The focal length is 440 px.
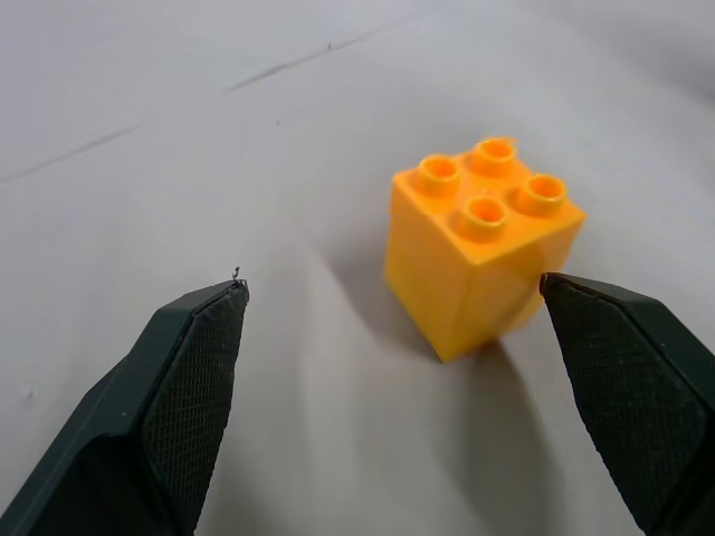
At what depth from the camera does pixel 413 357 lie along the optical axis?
122 mm

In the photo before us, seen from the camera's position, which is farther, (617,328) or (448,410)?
(448,410)

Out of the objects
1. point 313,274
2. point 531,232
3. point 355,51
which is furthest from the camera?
point 355,51

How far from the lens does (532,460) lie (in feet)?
0.342

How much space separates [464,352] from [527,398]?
0.020 metres

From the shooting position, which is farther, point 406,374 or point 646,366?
point 406,374

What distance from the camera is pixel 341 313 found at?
0.131 meters

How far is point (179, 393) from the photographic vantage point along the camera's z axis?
64mm

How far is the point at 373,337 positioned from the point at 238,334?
0.144 feet

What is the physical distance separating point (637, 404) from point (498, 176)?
61 millimetres

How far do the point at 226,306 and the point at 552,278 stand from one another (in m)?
0.073

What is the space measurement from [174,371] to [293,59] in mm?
209

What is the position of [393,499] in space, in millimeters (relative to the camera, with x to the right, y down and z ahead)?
(8, 52, 98)

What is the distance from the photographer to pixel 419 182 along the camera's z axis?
0.344 ft

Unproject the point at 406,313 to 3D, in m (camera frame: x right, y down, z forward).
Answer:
(0.014, 0.013, 0.130)

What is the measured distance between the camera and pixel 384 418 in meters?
0.111

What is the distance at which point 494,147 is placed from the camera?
0.114m

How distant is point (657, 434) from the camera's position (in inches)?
2.47

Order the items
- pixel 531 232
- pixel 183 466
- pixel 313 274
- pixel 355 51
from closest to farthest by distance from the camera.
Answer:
pixel 183 466
pixel 531 232
pixel 313 274
pixel 355 51

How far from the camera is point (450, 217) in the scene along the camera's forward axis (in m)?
0.100

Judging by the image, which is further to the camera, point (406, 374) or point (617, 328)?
point (406, 374)

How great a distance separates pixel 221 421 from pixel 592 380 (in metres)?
0.068

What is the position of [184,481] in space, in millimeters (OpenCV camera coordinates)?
(-26, 32, 65)
